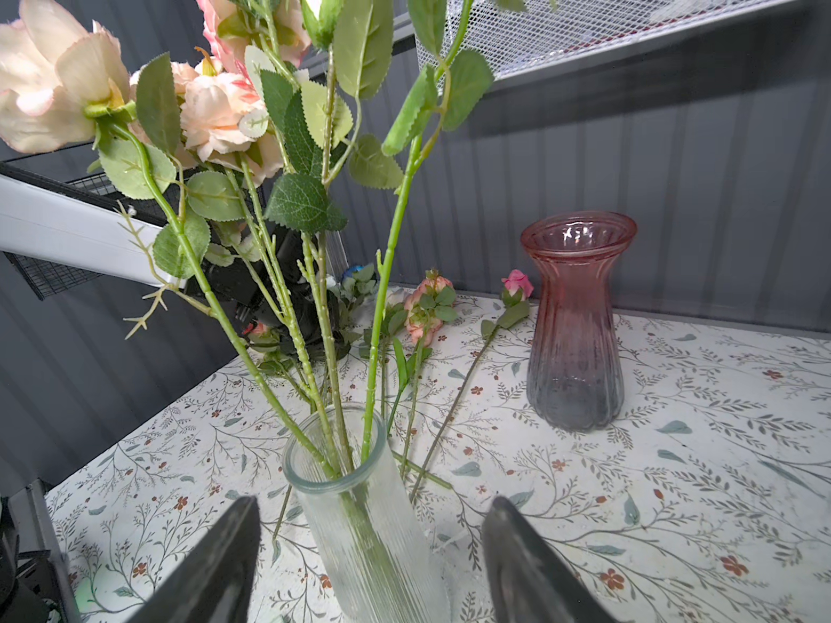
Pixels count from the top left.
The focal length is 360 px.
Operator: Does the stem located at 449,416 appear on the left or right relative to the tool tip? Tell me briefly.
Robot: My answer: right.
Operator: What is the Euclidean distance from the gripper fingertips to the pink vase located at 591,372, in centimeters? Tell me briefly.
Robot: About 36.1 cm.
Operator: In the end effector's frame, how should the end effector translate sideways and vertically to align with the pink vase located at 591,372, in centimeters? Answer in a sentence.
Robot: Move 23.2 cm right and 13.3 cm down.
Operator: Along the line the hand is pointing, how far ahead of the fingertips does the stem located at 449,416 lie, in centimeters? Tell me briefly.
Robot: 30.1 cm forward.
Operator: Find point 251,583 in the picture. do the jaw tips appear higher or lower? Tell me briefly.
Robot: The jaw tips are higher in the picture.
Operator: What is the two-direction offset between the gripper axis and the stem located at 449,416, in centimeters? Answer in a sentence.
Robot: Shift 10.6 cm right and 24.1 cm down.
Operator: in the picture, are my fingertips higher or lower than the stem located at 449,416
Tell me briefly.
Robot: The fingertips are lower in the picture.
